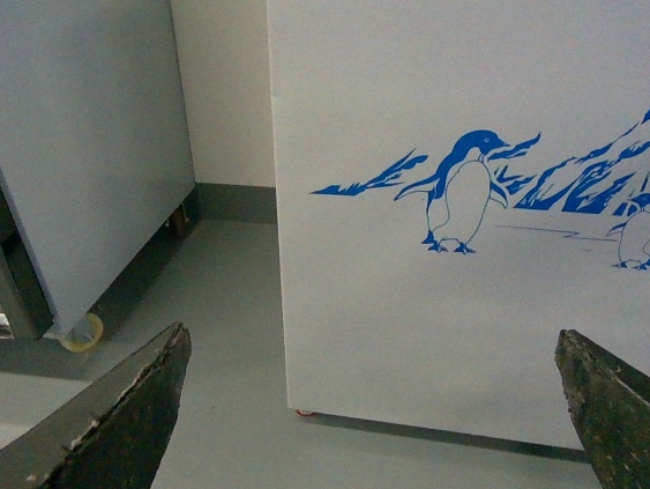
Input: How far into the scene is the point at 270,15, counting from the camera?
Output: Around 37.6 centimeters.
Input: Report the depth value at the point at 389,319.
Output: Its depth is about 52.1 centimeters.
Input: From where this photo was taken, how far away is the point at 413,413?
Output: Estimated at 60.5 centimeters.
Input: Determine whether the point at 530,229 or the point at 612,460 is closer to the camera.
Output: The point at 612,460 is closest.
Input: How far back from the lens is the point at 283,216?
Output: I'd say 47.9 centimeters.
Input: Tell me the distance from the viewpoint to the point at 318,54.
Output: Its depth is about 37.9 centimeters.
